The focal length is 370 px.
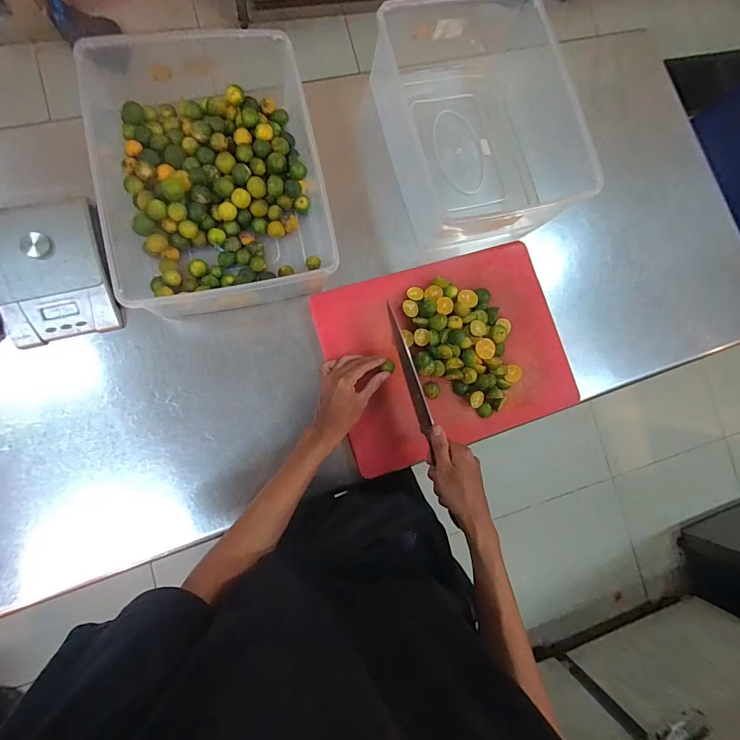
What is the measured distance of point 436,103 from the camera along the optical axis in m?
0.66

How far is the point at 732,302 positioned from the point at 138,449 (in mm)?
1095

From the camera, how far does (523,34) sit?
0.63 metres

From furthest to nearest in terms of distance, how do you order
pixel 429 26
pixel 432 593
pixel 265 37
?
1. pixel 429 26
2. pixel 265 37
3. pixel 432 593

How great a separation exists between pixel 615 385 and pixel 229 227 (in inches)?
28.44

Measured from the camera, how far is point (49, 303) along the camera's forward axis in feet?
1.66

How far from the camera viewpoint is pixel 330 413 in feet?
1.75

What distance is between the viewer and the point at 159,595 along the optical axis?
37.1 cm

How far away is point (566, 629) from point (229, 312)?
165.6cm

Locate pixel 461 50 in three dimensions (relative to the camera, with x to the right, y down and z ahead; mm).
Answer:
(159, -565, 645)

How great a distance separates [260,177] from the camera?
56.3 cm

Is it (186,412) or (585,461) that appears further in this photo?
(585,461)

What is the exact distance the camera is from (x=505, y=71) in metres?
0.67

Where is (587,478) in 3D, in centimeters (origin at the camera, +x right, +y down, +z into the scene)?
(89.1, 44.0, 161.1)

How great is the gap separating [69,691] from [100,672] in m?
0.02

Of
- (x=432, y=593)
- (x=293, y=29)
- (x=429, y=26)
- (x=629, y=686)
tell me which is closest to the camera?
(x=432, y=593)

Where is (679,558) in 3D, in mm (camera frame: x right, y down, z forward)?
(1209, 734, 1564)

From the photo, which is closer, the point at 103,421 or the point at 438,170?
the point at 103,421

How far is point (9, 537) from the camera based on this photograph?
0.50m

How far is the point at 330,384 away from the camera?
53.0cm

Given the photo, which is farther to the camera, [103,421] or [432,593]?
[103,421]

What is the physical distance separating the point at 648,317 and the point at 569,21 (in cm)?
184.1

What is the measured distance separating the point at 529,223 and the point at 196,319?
606mm
